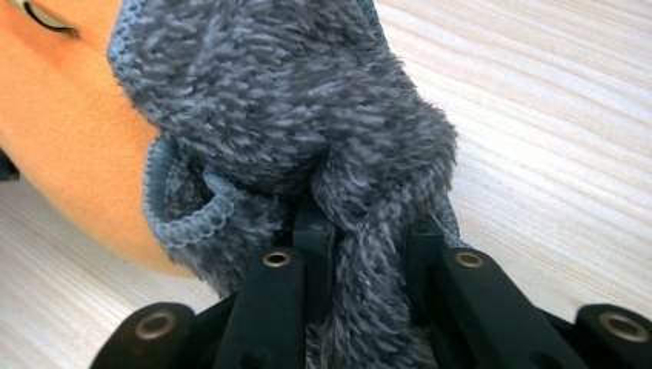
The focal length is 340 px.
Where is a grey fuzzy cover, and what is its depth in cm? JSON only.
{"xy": [268, 82], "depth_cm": 7.2}
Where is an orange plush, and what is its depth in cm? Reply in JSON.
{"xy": [60, 86], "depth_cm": 9.4}
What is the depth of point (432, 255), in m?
0.07
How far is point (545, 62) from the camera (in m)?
0.19
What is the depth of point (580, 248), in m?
0.16
